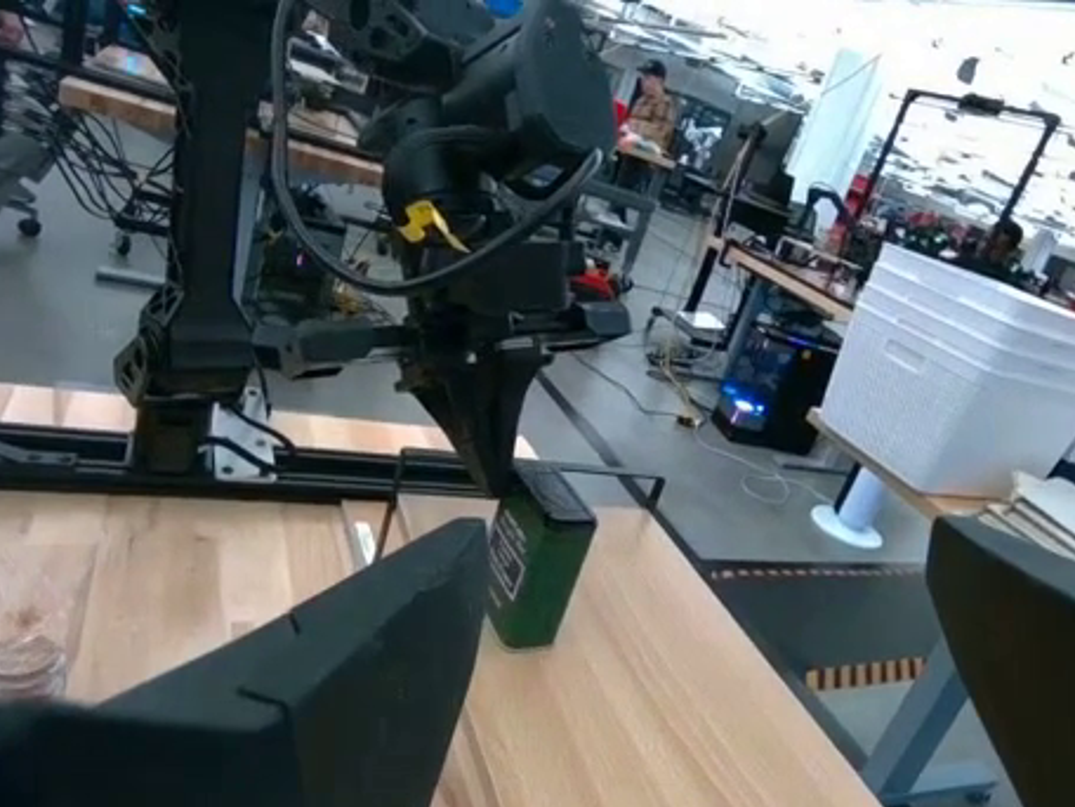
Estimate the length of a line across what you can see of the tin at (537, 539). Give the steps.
Real size ~ 9.3 cm
Endpoints: (500, 641), (562, 475)
Size in the image = sqrt((562 - 500)**2 + (641 - 475)**2) = 177 px
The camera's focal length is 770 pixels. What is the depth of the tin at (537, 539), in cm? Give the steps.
Distance = focal length * real size / size in the image = 770 * 9.3 / 177 = 40.5 cm
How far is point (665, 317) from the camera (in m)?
4.571
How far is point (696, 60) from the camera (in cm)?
501.7
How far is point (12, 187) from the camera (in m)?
2.647
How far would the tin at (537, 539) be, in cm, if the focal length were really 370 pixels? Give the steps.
Distance = focal length * real size / size in the image = 370 * 9.3 / 177 = 19.4 cm
